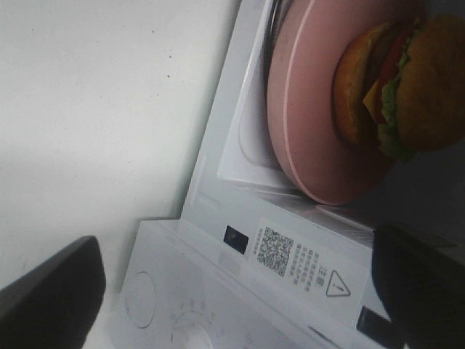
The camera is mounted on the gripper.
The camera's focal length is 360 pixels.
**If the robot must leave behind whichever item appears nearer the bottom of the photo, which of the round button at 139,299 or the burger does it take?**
The burger.

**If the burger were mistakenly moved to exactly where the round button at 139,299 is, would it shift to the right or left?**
Left.

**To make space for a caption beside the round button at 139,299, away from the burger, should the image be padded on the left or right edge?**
Left.

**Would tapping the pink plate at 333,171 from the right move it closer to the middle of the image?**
Yes.

